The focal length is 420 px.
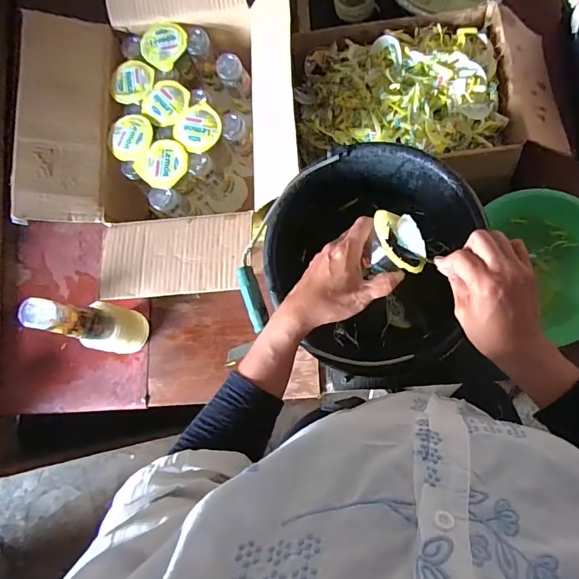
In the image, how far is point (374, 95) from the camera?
24.60 inches

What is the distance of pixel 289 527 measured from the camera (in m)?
0.216

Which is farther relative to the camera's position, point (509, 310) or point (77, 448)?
point (77, 448)

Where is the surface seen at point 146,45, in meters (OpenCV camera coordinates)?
(-0.218, -0.387, 0.746)

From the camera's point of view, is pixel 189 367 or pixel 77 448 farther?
pixel 77 448

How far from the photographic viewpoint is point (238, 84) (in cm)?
72.1

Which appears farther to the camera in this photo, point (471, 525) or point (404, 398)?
point (404, 398)

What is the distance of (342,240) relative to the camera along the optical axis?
430 millimetres

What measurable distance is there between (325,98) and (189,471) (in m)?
0.554

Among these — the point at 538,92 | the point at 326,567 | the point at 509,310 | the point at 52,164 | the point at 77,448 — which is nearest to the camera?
the point at 326,567

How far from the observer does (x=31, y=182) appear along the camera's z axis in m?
0.685

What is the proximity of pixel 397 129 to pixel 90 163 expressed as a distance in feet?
1.531

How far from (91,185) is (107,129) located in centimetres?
10.2

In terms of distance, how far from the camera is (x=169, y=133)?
71.2 cm

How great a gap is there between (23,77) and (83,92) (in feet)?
0.258

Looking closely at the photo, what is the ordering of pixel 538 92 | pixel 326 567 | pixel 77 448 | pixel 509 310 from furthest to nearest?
pixel 77 448 > pixel 538 92 > pixel 509 310 > pixel 326 567

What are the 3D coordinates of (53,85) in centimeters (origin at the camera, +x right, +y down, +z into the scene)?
(-34.8, -30.8, 72.9)

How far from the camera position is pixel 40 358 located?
80.5cm

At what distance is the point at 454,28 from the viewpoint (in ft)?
2.117

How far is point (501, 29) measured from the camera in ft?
2.020

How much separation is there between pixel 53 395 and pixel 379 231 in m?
0.658

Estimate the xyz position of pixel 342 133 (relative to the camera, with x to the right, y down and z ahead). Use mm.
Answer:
(87, -235, 655)

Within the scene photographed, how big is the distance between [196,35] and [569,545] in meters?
0.805
